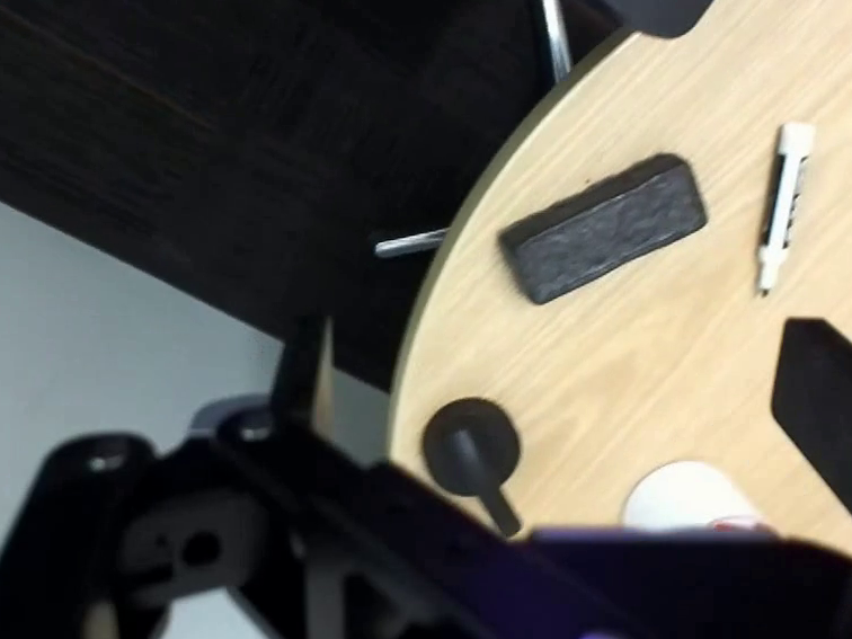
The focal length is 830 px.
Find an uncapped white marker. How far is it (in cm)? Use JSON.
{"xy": [782, 197], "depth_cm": 54.2}
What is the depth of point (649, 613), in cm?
8.3
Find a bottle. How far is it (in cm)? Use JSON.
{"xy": [681, 496], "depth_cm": 59.3}
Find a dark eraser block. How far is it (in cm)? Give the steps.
Location: (609, 231)
Opposite edges: (512, 272), (695, 184)
Apparent size = sqrt((695 - 512)^2 + (272 - 184)^2) = 203 px
Actual size: about 12.7 cm
Depth = focal length * actual size / apparent size = 830 * 12.7 / 203 = 51.9 cm
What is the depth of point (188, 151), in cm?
125.6
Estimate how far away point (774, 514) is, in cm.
64.8
